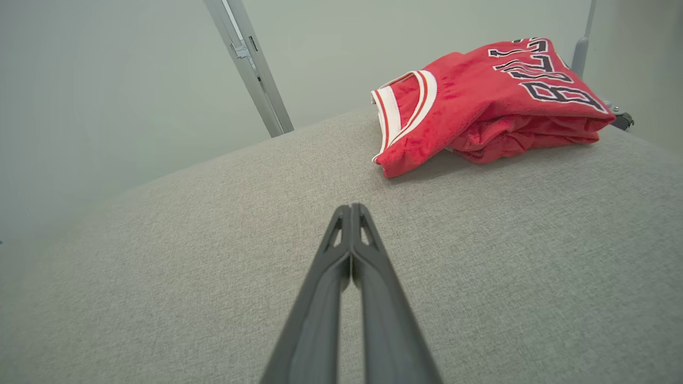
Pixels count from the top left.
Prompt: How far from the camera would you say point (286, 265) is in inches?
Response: 8.8 in

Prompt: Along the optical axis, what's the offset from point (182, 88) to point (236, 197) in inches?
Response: -13.6 in

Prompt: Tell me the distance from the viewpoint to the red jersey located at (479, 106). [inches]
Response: 8.6 in

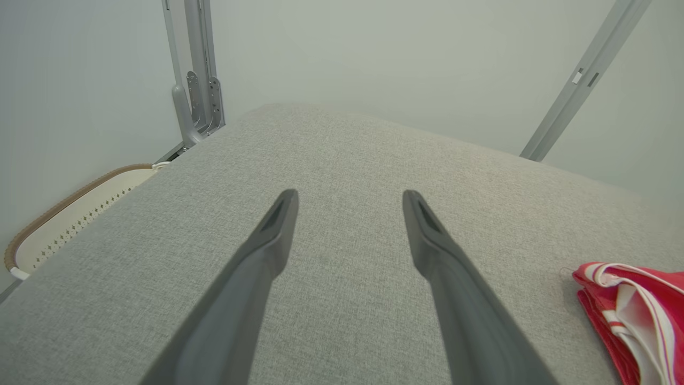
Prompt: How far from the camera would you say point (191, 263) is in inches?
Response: 7.8 in

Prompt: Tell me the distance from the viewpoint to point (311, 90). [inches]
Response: 30.6 in

